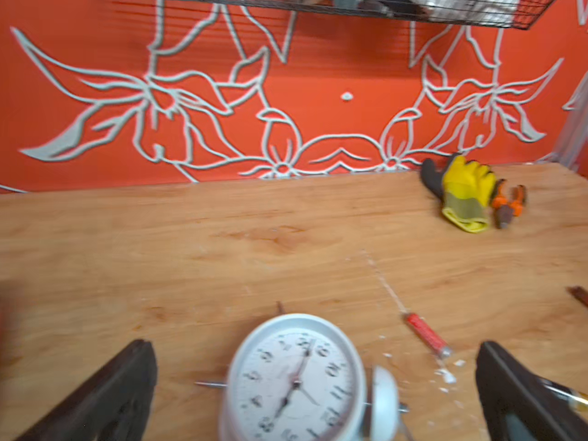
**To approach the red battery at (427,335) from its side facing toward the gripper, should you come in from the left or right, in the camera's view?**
left

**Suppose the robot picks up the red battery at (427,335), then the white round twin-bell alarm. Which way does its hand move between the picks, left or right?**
left

